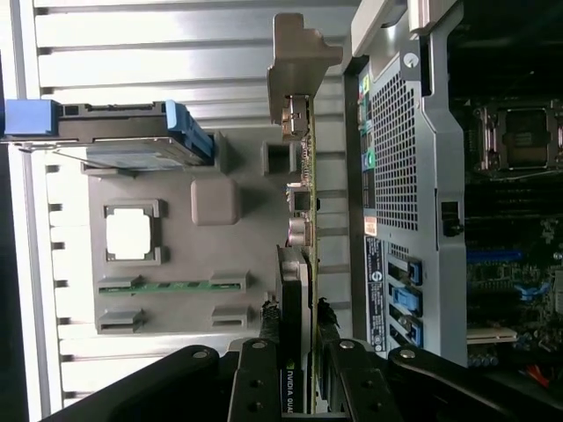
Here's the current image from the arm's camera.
### Who is nearer to the camera, the spot at pixel [497, 121] or the spot at pixel [186, 363]?
The spot at pixel [186, 363] is nearer.

### How far does the camera sit from the spot at pixel [327, 25]?
Approximately 35.6 centimetres.

### Relative to the camera, is the spot at pixel [385, 254] nearer than the spot at pixel [400, 160]?
No

### Give the depth of the spot at pixel [465, 379] relative to the camera.
It's roughly 8.7 centimetres from the lens.

### How far does the spot at pixel [36, 345] lie from the point of view of this shot?
Depth: 36.4 centimetres.

### how far is it the spot at pixel [327, 25] to the spot at pixel [465, 379]
That's roughly 36.0 centimetres.

